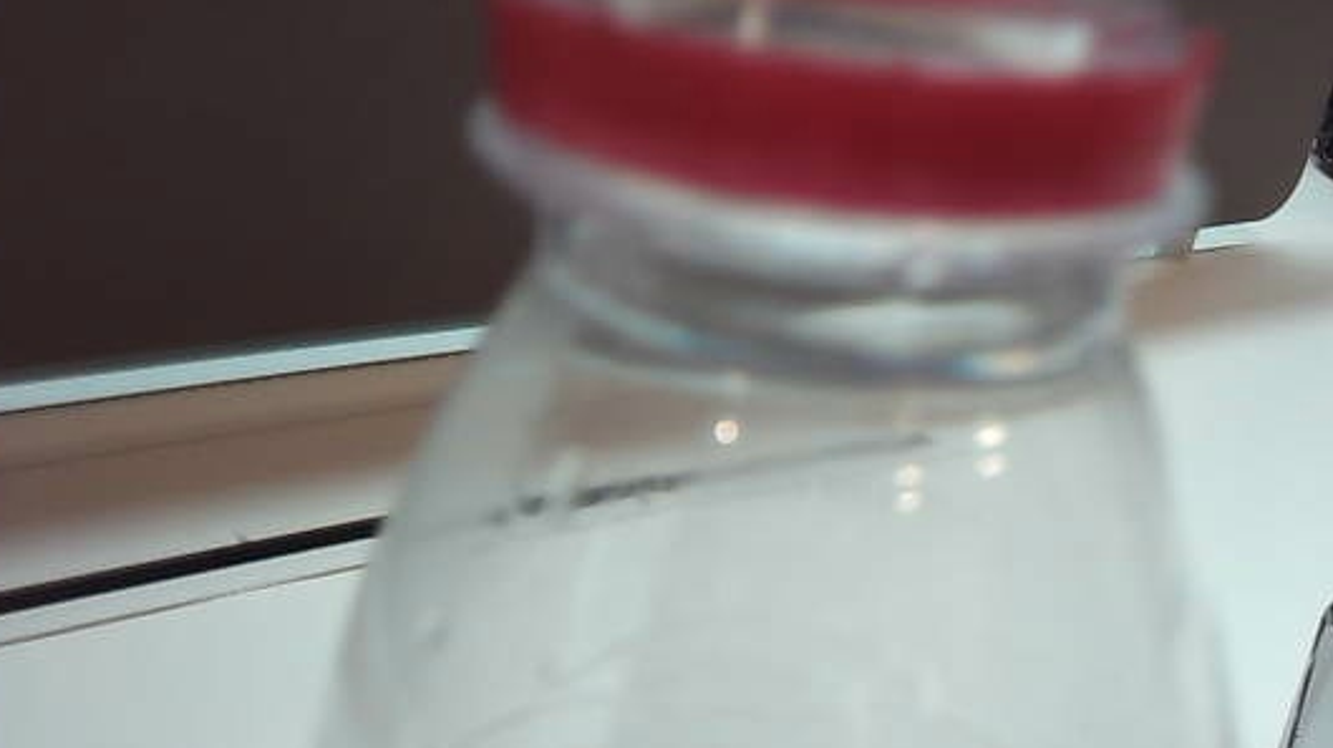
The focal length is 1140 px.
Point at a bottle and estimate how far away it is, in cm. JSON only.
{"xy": [774, 691], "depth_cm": 35.7}
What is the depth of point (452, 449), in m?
0.448
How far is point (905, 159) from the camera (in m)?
0.583
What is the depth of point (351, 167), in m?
0.449
